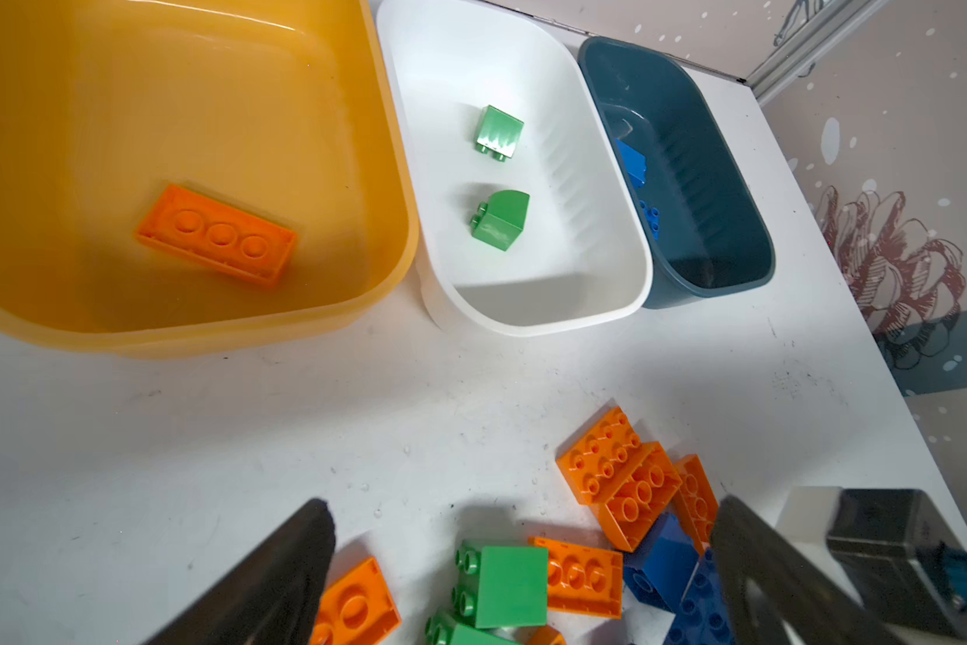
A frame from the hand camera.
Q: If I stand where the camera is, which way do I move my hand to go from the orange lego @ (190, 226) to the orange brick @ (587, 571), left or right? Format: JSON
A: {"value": "right"}
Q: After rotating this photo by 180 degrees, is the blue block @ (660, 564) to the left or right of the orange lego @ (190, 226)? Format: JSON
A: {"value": "left"}
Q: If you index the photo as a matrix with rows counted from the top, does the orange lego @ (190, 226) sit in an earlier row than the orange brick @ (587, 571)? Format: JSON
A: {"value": "yes"}
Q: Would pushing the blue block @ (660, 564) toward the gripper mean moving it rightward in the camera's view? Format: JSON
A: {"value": "no"}
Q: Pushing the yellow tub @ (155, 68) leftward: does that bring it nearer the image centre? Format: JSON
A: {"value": "no"}
